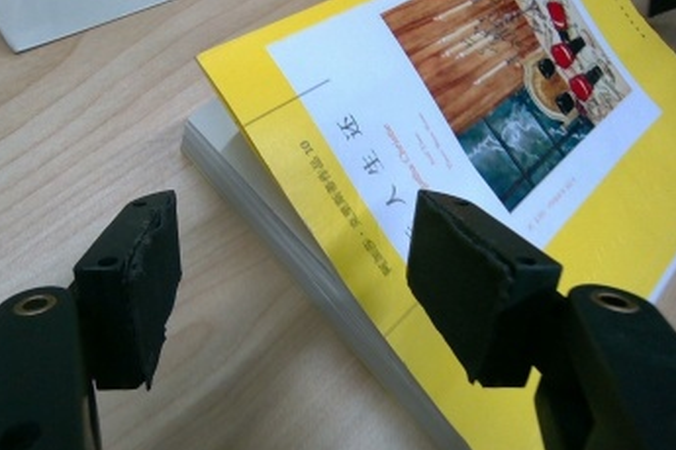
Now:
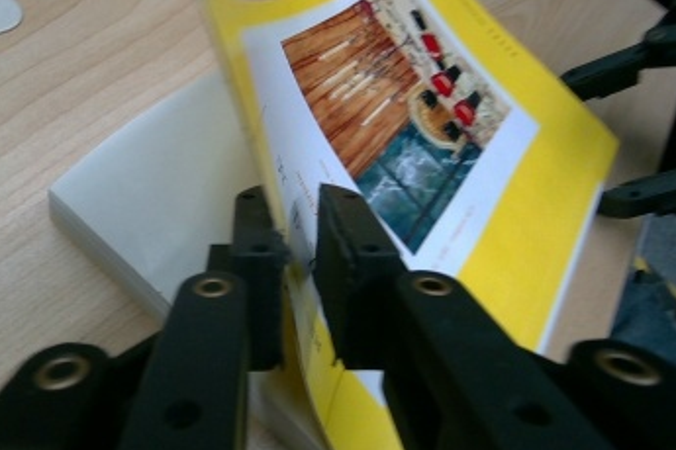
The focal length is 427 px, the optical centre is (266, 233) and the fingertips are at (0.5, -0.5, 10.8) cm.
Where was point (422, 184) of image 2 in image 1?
[526, 149]
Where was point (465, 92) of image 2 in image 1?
[585, 66]
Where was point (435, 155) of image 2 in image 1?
[544, 124]
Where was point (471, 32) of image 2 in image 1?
[600, 6]
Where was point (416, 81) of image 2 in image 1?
[535, 48]
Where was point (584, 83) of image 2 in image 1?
out of view
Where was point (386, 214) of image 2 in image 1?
[485, 170]
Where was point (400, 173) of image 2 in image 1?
[505, 135]
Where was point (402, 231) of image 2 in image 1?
[500, 189]
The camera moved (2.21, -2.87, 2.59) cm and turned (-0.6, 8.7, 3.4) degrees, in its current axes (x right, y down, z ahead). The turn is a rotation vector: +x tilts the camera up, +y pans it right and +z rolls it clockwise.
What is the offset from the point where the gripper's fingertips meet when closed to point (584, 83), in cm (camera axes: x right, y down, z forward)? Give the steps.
Match in image 1: out of view, so can't triangulate
Depth by eye ≈ 21.9 cm
Right of the camera ≈ 16.5 cm
Down from the camera ≈ -7.8 cm
Offset = (right, down, depth) - fingertips = (16.5, -7.8, 21.9) - (0.5, -0.5, 10.8) = (16.0, -7.3, 11.1) cm
Would closing now pinch that exact spot? no
